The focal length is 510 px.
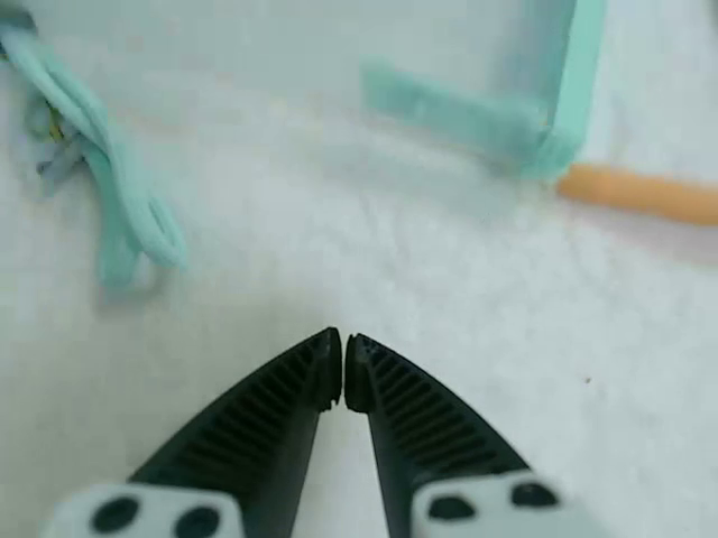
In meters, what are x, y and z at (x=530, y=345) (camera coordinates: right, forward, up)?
(0.062, 0.177, -0.029)

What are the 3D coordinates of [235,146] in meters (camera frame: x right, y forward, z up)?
(-0.042, 0.183, 0.041)

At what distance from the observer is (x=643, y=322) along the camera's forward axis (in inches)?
7.13

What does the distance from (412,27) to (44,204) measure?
150mm

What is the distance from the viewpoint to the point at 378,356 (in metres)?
0.124

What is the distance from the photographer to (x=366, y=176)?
0.182 m

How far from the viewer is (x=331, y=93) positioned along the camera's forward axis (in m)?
0.188

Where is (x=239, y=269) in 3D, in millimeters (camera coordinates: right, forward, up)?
(-39, 175, -3)

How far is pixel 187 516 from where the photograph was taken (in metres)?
0.073

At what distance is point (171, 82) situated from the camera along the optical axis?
0.187 m

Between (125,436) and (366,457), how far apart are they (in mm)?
77

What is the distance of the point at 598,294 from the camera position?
7.20 inches

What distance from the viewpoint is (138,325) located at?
17.0 cm

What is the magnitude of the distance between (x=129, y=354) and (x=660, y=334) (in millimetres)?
182

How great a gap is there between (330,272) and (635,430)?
116mm

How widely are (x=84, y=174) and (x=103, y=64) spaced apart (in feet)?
0.140

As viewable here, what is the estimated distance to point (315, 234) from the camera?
0.583 ft
